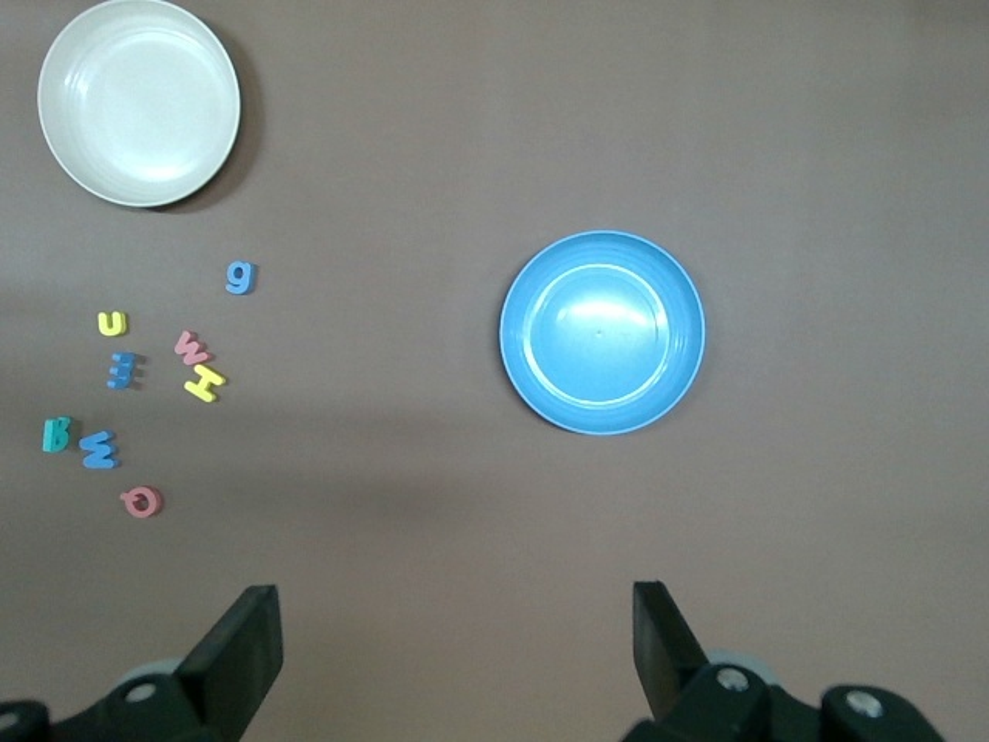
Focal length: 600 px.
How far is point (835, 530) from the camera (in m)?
0.603
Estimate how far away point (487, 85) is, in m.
0.591
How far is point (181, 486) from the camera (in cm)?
62.1
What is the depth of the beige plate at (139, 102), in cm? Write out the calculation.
Physical size ≈ 19.8 cm
Opposite edges: (37, 104), (240, 104)
Size in the image = 240 - 37 = 203 px
Distance from the camera = focal length * physical size / size in the image = 600 * 19.8 / 203 = 58.5 cm
